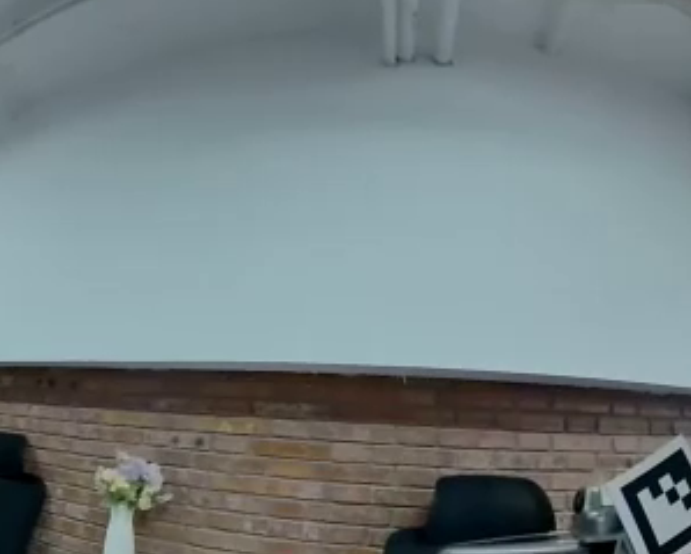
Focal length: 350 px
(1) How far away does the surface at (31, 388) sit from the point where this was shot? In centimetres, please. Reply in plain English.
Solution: About 94.2 centimeters.
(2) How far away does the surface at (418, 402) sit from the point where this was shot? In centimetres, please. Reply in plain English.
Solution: About 100.3 centimeters.
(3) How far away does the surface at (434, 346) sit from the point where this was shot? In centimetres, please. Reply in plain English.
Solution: About 94.8 centimeters.
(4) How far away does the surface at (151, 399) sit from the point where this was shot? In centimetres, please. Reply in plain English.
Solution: About 95.2 centimeters.
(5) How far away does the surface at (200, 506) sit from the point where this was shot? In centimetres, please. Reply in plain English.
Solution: About 79.7 centimeters.
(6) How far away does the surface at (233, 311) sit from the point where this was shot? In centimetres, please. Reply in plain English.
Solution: About 96.7 centimeters.
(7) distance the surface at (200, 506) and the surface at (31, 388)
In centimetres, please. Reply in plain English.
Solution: About 85.9 centimeters apart.
